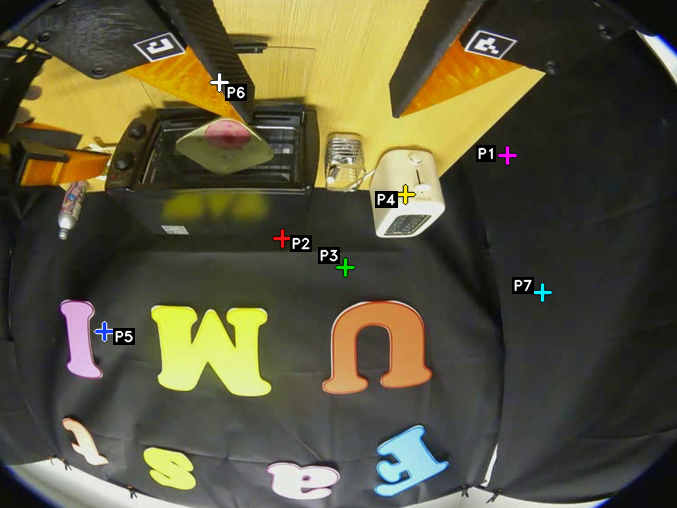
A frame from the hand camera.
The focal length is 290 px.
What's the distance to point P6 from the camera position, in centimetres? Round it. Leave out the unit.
9
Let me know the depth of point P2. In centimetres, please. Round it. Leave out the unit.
76
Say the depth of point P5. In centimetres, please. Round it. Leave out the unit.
62
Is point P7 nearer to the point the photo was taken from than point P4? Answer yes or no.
No
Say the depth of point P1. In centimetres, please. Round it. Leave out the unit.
72
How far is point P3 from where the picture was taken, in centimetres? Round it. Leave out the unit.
78
